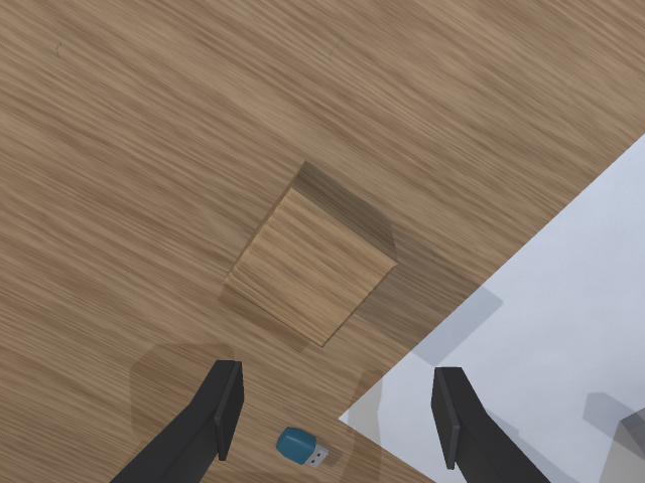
**Which way to the plug from the tool tip, left or right?**
The plug lies to the gripper's left.

**Am I supposed to move up or down in my camera frame to point at the plug?**
From the wrist cam's viewpoint, getting the tool on the plug means going down.

**After going 15 centimetres forward, am I still short of the plug?**
No

**In which lateral direction, left or right, does pixel 237,177 sit relative to the gripper?**
Relative to the gripper, pixel 237,177 is on the left.

